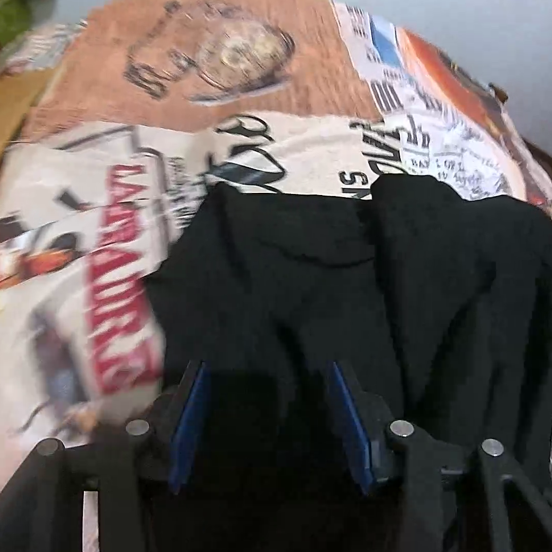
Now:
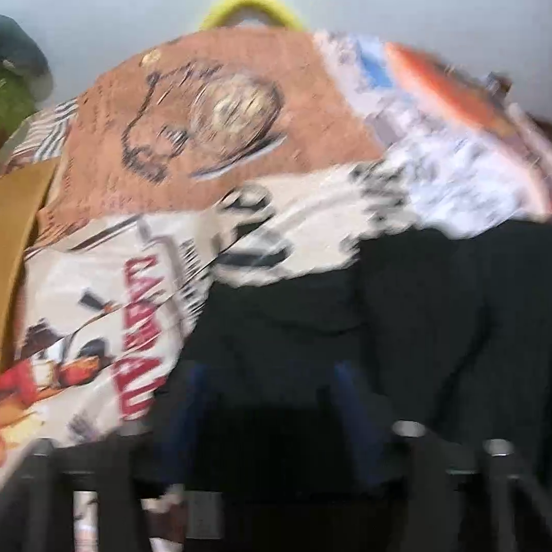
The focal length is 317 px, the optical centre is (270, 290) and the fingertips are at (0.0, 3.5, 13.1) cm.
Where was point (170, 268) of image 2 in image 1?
[157, 177]
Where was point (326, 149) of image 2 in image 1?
[327, 100]
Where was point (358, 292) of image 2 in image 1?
[363, 230]
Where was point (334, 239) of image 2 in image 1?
[330, 171]
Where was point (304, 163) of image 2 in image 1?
[304, 107]
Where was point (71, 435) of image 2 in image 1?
[29, 327]
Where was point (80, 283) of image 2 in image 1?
[60, 180]
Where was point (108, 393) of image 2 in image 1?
[77, 283]
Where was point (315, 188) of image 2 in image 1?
[315, 127]
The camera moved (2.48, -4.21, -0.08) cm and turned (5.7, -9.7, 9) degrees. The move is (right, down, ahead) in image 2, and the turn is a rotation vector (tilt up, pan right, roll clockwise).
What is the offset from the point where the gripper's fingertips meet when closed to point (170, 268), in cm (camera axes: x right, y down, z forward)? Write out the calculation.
Match in image 1: (157, 177)
Lens distortion: too large to triangulate
Estimated depth ≈ 31.0 cm
Right of the camera ≈ -10.2 cm
Down from the camera ≈ -2.3 cm
From the fingertips = (right, down, depth) − fingertips = (-10.2, -2.3, 31.0) − (0.0, 3.5, 13.1) = (-10.2, -5.8, 17.9) cm
Between the fingers? no
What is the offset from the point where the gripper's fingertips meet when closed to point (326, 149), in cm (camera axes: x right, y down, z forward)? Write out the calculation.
Match in image 1: (327, 100)
Lens distortion: noticeable, but triangulation still works here
Without the rotation = (327, 100) rotated by (-5.7, 9.7, -9) degrees = (352, 124)
Shift in x = 352 − 326 = 26 px
Pixels from centre = 352 − 270 = 82 px
Depth = (focal length × move right − pixels from centre × move ahead) / shift = (317 × 2.48 − 82 × (-0.08)) / 26 = (786.16 − (-6.56)) / 26 = 792.72 / 26 = 30.5 cm
Right of the camera ≈ 5.8 cm
Down from the camera ≈ -14.8 cm
From the fingertips = (right, down, depth) − fingertips = (5.8, -14.8, 30.5) − (0.0, 3.5, 13.1) = (5.8, -18.3, 17.4) cm
Between the fingers? no
